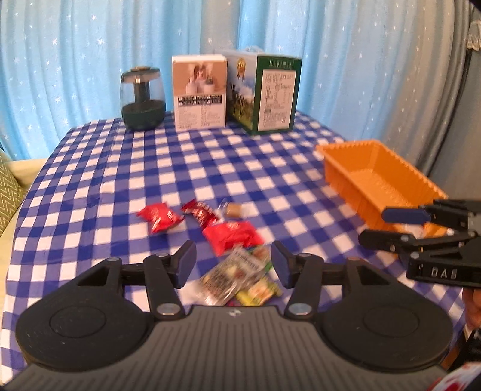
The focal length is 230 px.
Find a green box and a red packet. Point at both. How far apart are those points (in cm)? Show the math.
Green box: pixel (263, 82), depth ≈ 45.5 cm
Red packet: pixel (226, 235), depth ≈ 27.3 cm
Offset in the image plane ≈ 30.3 cm
Depth offset = 45.5 − 27.3 = 18.2 cm
Total distance = √(offset in the image plane² + depth offset²) = √(30.3² + 18.2²) = 35.3 cm
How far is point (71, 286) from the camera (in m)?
0.060
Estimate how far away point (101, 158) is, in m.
0.428
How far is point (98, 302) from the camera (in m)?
0.056
